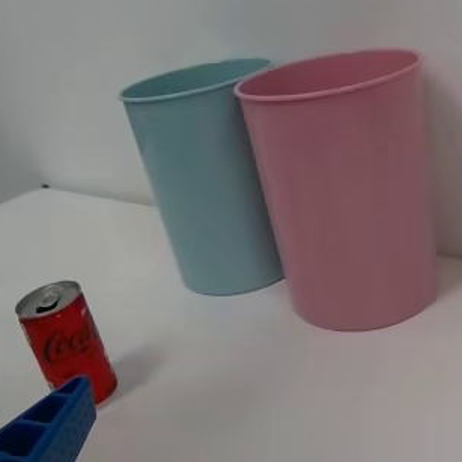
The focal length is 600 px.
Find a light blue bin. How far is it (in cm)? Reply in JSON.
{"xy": [205, 176], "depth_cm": 57.7}
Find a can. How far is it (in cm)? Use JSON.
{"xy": [65, 342], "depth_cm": 47.0}
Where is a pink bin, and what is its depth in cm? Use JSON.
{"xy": [346, 185], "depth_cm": 47.8}
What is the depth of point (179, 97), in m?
0.541
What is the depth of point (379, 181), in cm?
48.2
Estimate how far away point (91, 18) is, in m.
0.833
